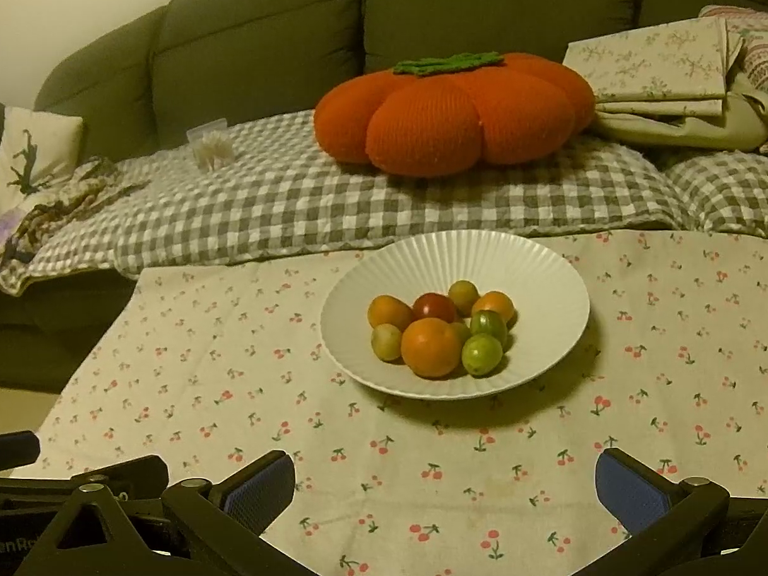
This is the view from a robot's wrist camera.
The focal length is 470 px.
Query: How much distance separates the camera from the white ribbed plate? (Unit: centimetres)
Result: 40.0
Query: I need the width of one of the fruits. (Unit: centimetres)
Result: 4.1
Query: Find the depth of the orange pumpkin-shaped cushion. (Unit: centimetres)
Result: 45.6
